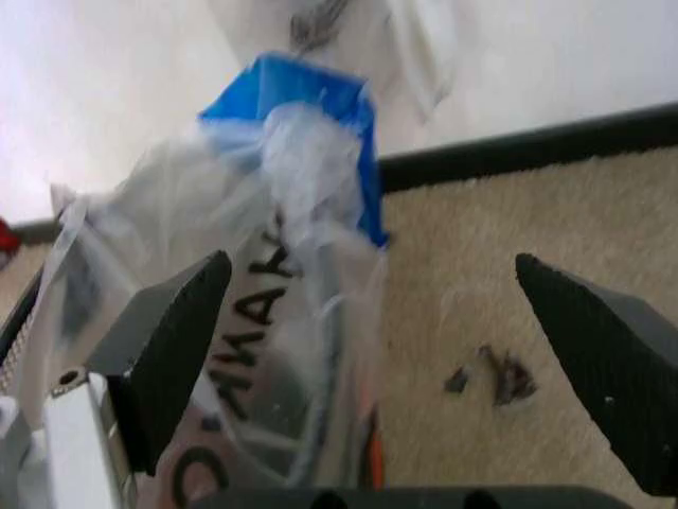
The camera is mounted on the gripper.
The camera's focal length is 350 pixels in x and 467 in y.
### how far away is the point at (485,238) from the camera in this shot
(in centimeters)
The depth is 45.3 centimeters.

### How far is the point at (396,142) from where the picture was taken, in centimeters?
Maybe 47.3 centimeters.

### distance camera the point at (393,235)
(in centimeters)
Looks like 49.7 centimeters.

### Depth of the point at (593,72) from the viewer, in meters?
Somewhere near 0.386 meters.

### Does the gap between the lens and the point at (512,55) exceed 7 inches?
Yes.

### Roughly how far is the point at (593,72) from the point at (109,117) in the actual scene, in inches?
Best guess: 24.9 inches.

